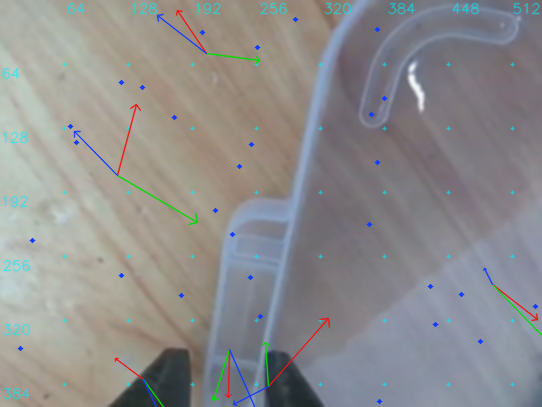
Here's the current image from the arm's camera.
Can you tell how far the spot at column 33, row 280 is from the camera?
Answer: 146 millimetres.
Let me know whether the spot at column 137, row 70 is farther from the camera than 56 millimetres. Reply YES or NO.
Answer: YES.
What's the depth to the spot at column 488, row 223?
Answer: 154 millimetres.
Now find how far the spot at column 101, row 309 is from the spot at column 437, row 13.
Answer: 90 millimetres.
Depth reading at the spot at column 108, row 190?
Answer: 143 millimetres.
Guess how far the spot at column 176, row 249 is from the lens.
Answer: 148 millimetres.
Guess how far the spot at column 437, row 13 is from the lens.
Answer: 141 millimetres.
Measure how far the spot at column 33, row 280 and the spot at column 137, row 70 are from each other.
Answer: 48 millimetres.
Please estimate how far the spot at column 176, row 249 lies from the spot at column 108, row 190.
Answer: 18 millimetres.
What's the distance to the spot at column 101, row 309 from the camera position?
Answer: 149 millimetres.
